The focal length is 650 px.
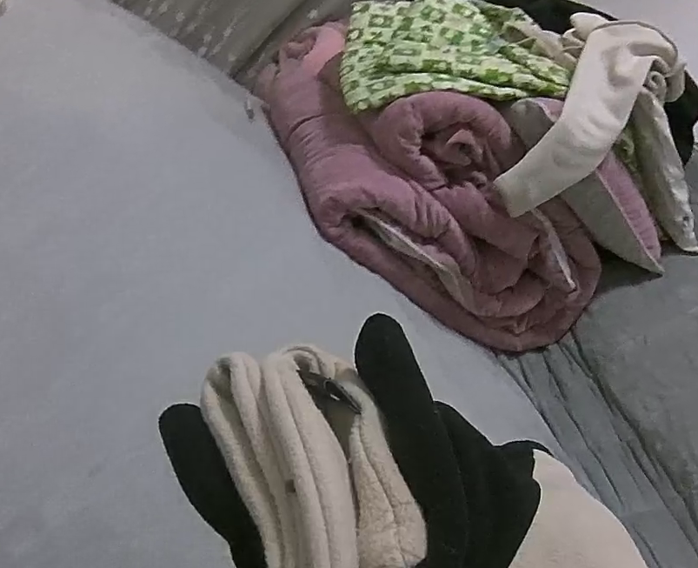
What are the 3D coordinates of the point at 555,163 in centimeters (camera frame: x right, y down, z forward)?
(29.2, -18.3, 89.4)

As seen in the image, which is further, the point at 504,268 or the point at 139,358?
the point at 504,268

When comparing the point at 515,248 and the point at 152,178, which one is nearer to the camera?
the point at 152,178

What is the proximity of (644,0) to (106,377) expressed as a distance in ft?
7.100

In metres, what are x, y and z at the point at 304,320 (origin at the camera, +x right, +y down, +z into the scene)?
(-0.041, 0.034, 0.605)

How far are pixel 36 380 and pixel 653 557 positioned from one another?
0.775m

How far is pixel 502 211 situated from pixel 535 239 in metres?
0.083

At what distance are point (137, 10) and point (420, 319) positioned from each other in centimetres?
183.8

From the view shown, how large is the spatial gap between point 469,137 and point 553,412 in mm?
456

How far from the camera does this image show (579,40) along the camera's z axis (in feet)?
3.391

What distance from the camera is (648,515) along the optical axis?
2.627 ft

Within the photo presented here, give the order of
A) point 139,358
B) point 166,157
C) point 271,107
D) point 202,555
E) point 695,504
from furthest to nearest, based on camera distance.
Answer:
point 271,107 > point 695,504 > point 166,157 > point 139,358 > point 202,555

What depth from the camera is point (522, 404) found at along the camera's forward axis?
0.975m

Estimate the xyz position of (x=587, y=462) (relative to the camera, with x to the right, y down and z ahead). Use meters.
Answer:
(0.360, 0.258, 0.900)

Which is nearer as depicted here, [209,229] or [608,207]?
[209,229]

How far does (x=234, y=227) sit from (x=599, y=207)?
63.1 cm

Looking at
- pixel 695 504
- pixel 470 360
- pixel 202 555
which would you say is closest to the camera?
pixel 202 555

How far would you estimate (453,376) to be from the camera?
81.6 cm

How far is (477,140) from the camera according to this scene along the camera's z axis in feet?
3.103

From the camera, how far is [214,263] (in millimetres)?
556

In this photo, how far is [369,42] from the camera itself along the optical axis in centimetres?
114.6

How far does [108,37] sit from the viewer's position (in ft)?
3.070

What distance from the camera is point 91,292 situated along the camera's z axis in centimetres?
38.1
